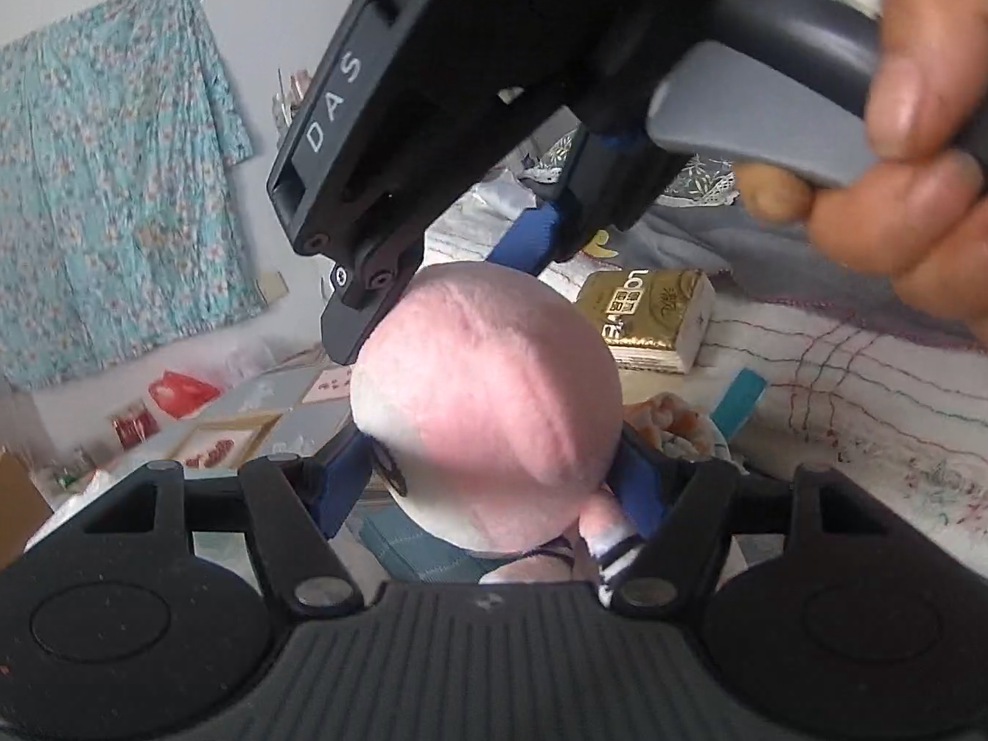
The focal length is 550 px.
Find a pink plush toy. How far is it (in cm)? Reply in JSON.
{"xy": [488, 390], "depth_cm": 11.6}
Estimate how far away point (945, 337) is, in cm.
19.2
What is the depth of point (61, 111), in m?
1.30
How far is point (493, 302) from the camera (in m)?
0.12
